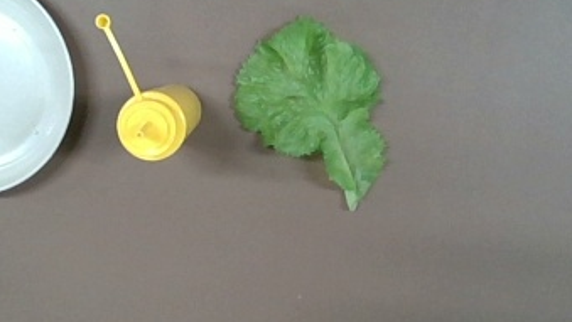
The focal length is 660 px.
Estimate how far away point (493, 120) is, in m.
0.571
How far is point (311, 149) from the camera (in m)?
0.562
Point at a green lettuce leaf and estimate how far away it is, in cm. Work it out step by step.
Pixel: (306, 95)
Edges: (254, 52), (385, 152)
Size in pixels = sqrt((385 - 254)^2 + (152 - 52)^2) = 165 px
Actual size ≈ 14.5 cm
Distance = focal length * actual size / size in pixels = 660 * 14.5 / 165 = 58.0 cm
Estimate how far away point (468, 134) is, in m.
0.574
